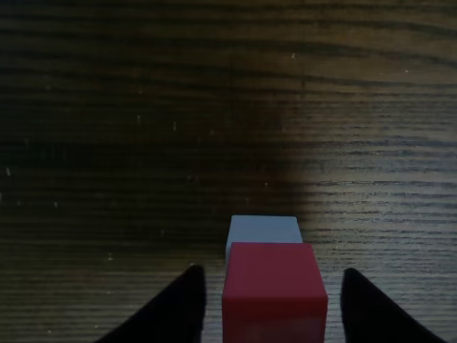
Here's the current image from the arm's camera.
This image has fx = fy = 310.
Pulled directly away from the camera, would the red cube seen at (275, 295) lead the way ahead of the grey cube seen at (264, 229)?
Answer:
no
If a second camera were placed far out along the first camera's view direction, facing back at it, which object would it see as more distant, the red cube seen at (275, 295) or the grey cube seen at (264, 229)?
Answer:
the red cube
